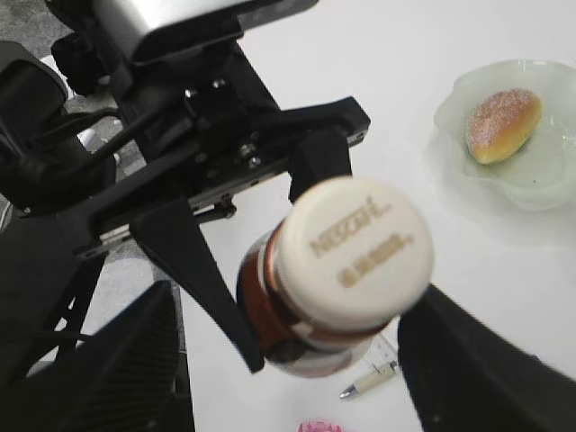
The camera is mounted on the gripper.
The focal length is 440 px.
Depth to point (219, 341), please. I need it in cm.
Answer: Roughly 45.6 centimeters.
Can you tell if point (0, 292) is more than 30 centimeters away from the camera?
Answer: Yes.
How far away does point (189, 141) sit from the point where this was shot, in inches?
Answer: Roughly 7.1 inches.
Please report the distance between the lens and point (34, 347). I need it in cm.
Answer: Roughly 49.4 centimeters.
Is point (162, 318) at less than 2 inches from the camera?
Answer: No.
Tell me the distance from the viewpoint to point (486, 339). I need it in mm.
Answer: Roughly 86 millimeters.
